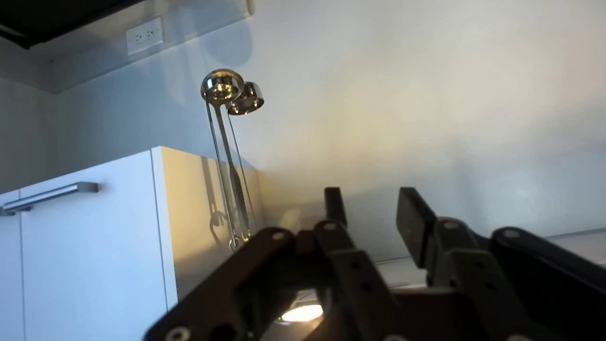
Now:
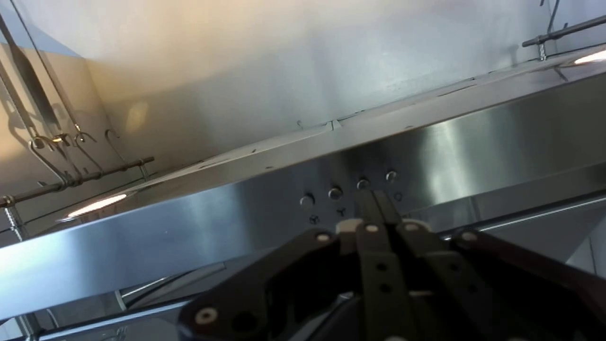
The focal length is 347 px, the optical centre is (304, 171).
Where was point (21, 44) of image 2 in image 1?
[234, 163]
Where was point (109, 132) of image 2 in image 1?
hidden
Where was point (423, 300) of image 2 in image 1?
on the gripper
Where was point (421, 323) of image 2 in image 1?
on the gripper
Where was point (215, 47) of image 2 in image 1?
[365, 168]
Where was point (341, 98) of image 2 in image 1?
[487, 226]
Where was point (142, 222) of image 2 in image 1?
out of view
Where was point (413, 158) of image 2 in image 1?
out of view
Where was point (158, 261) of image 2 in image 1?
out of view
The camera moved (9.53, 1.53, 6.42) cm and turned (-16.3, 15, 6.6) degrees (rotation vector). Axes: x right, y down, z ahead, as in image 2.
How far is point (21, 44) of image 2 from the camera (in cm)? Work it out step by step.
In image 1: (234, 163)
Lens distortion: small
With the camera's turn undone = (234, 163) rotated by (16.3, -15, -6.6) degrees = (118, 70)
Parallax in x = 118 - 21 = 97 px
Pixels from centre = 118 - 304 = -186 px
Depth = (focal length × move right - pixels from centre × move ahead) / parallax = (347 × 9.53 - (-186) × 6.42) / 97 = (3306.91 - (-1194.12)) / 97 = 4501.03 / 97 = 46.4 cm
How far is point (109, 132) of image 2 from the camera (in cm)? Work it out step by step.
In image 1: hidden, so can't triangulate
Estimated depth ≈ 60.0 cm
